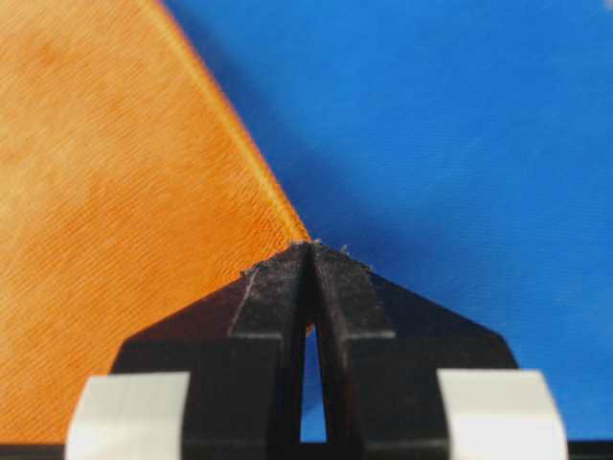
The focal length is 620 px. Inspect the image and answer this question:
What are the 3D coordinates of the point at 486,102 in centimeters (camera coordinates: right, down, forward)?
(6.0, -4.5, 20.5)

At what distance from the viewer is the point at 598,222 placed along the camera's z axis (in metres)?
0.196

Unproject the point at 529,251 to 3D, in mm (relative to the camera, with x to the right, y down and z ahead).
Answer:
(71, 4, 194)

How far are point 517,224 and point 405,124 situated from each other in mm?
48

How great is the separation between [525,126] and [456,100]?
2.4 centimetres

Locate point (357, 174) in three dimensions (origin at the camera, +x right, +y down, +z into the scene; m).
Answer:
(0.018, -0.021, 0.201)

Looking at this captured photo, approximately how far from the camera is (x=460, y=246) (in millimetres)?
195

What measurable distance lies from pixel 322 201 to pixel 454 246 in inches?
1.73

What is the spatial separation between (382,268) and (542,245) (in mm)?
51

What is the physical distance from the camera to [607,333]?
18.9 centimetres

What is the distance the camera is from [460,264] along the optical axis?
0.194 metres

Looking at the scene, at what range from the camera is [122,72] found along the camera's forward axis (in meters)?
0.198

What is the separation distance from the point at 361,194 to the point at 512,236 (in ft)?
0.162

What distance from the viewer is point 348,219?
0.198 m

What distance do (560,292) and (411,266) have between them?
1.82 inches

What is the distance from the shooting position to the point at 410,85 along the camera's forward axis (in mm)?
207

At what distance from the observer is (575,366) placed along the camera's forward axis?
187mm

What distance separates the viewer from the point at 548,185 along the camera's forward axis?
199mm
